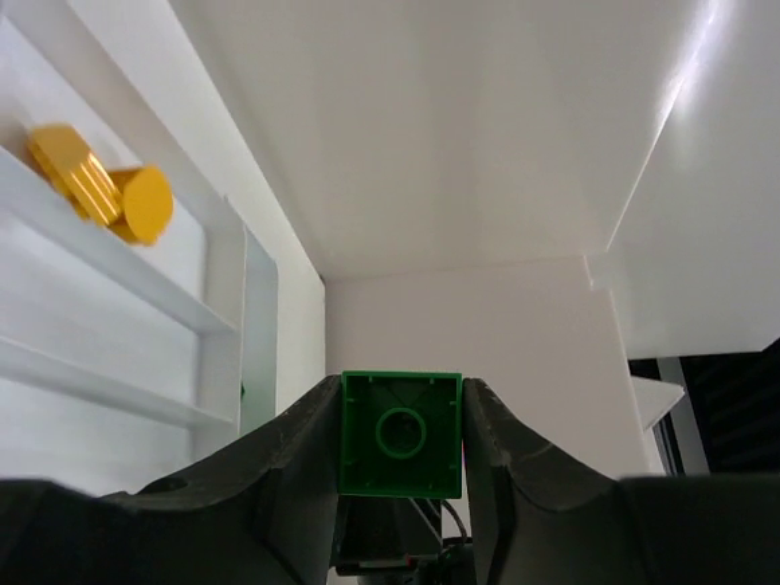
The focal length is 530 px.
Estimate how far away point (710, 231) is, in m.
0.963
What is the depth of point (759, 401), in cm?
293.7
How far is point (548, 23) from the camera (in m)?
0.547
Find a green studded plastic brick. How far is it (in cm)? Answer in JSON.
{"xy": [400, 443], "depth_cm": 14.0}
